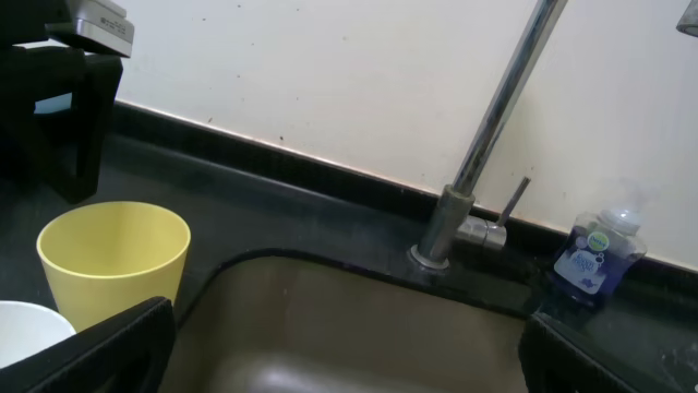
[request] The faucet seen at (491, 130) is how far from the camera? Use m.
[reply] 0.380 metres
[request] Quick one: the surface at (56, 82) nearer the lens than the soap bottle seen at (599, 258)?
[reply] yes
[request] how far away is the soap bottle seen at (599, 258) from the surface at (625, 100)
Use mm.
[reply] 213 millimetres
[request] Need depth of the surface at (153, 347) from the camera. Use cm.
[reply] 8.6 centimetres
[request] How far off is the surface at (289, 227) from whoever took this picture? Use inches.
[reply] 17.0 inches
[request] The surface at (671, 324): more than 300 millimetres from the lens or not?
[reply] yes
